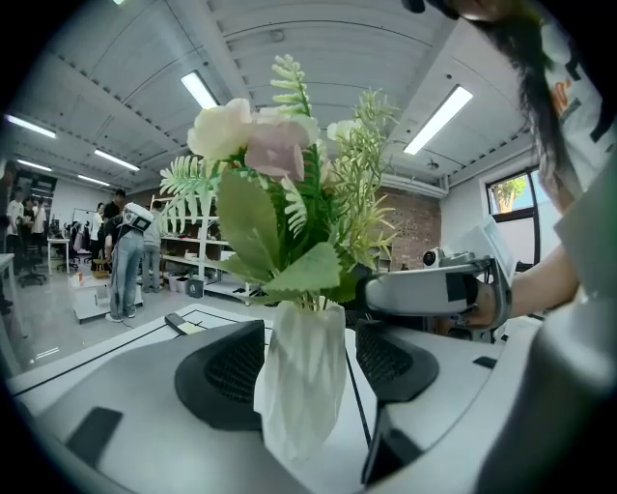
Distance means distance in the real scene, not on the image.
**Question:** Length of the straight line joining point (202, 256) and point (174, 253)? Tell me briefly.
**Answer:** Just about 1.34 metres.

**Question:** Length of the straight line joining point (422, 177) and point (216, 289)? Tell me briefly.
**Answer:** Just about 4.67 metres.

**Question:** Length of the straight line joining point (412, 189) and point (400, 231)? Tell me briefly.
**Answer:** Just about 0.91 metres.

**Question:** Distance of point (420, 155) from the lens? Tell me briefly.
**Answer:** Approximately 1.93 metres.

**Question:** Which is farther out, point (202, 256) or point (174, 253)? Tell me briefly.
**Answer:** My answer is point (174, 253).

